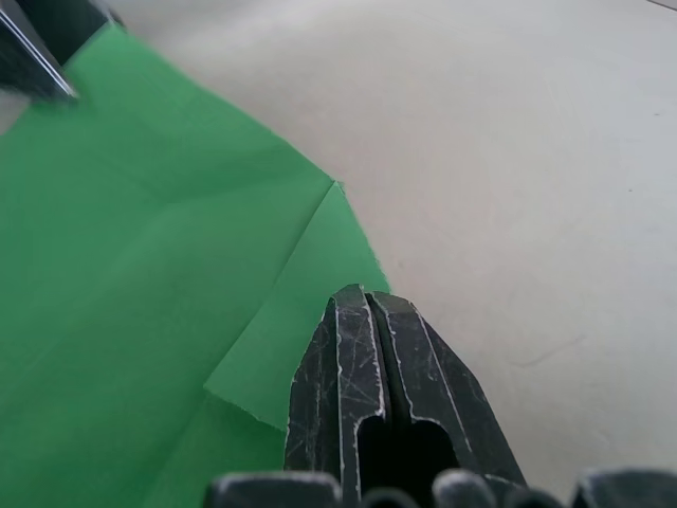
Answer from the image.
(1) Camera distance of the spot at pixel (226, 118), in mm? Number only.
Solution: 141
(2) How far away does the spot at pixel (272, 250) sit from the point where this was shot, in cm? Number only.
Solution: 11.6
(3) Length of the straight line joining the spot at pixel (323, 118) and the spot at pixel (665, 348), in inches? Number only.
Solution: 4.9
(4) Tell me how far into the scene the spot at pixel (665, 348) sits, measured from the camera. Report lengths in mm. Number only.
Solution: 104
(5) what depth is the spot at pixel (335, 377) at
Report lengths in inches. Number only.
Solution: 2.5
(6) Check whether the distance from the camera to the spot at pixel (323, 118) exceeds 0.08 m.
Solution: yes
